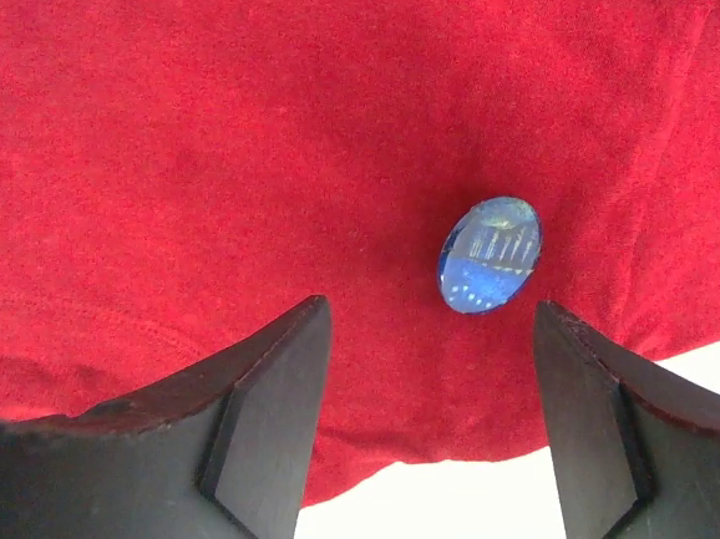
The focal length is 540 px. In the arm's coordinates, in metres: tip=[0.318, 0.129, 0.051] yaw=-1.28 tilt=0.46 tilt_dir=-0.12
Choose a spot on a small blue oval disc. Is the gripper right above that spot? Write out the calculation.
Small blue oval disc: at (490, 252)
Spot straight below the gripper: (408, 243)
Gap right in the image: about 0.026 m
Gap up in the image: about 0.000 m
Image right, in the arm's axes = (cos(yaw), sin(yaw)) = (cos(-1.28), sin(-1.28)) = (0.287, -0.958)
Image up, in the arm's axes = (-sin(yaw), cos(yaw)) = (0.958, 0.287)
Move = gap right * image right + gap up * image up = 0.026 * (0.287, -0.958) + 0.000 * (0.958, 0.287) = (0.007, -0.025) m
New position = tip + move = (0.318, 0.129) + (0.007, -0.025) = (0.325, 0.104) m
Length of the move = sqrt(0.007^2 + (-0.025)^2) = 0.026 m
Lined up (within 0.02 m)? 0.026 >= 0.02, so no
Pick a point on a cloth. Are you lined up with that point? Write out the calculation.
Cloth: at (252, 106)
Spot straight below the gripper: (408, 243)
Gap right in the image: about -0.044 m
Gap up in the image: about 0.049 m
Image right, in the arm's axes = (cos(yaw), sin(yaw)) = (cos(-1.28), sin(-1.28)) = (0.287, -0.958)
Image up, in the arm's axes = (-sin(yaw), cos(yaw)) = (0.958, 0.287)
Move = gap right * image right + gap up * image up = -0.044 * (0.287, -0.958) + 0.049 * (0.958, 0.287) = (0.034, 0.056) m
New position = tip + move = (0.318, 0.129) + (0.034, 0.056) = (0.352, 0.185) m
Length of the move = sqrt(0.034^2 + 0.056^2) = 0.066 m
Lined up (within 0.02 m)? 0.066 >= 0.02, so no
